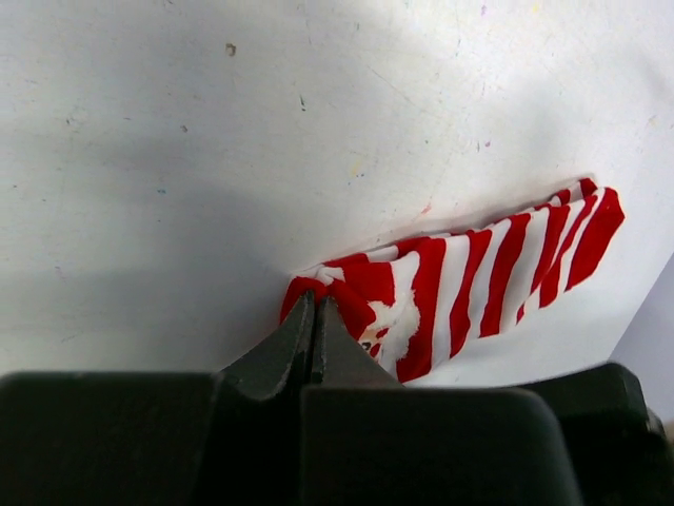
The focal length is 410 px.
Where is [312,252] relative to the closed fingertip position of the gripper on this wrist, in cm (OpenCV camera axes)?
(-0.3, -1.9, 0.0)

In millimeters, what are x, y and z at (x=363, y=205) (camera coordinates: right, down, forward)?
(11, -19, 154)

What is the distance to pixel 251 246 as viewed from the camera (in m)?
0.133

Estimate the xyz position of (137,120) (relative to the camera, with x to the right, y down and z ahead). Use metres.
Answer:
(-0.047, -0.032, 0.097)

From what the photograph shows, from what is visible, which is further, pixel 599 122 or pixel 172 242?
pixel 599 122

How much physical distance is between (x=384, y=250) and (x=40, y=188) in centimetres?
11.7

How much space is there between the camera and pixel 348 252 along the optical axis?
0.528ft

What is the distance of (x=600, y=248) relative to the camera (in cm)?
27.7

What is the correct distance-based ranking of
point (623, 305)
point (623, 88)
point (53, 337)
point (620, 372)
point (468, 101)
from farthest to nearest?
point (623, 305) > point (623, 88) > point (468, 101) > point (620, 372) > point (53, 337)

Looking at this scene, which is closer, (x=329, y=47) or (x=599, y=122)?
(x=329, y=47)

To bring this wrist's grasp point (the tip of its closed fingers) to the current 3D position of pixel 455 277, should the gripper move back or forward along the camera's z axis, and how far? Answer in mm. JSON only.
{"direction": "forward", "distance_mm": 46}

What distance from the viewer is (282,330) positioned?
4.18 inches

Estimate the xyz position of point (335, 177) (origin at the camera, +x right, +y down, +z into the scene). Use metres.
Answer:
(0.000, -0.027, 0.140)

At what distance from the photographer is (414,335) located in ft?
0.637

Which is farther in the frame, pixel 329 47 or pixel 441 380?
pixel 441 380

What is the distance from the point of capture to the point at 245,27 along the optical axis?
102 mm

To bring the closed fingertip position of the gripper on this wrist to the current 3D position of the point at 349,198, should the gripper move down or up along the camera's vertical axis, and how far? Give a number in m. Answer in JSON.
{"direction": "up", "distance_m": 0.038}

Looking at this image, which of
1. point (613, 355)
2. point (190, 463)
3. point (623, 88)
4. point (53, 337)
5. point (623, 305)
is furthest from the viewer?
point (613, 355)

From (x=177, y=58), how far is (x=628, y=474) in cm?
17.2

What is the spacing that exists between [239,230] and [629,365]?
25.36 inches

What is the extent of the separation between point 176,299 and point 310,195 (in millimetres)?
54

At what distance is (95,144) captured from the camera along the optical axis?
0.310 ft

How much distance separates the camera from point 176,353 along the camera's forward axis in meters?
0.134

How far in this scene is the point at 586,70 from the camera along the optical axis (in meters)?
0.203

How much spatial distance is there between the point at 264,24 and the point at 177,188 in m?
0.048

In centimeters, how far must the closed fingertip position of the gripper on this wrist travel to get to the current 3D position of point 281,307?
1.4
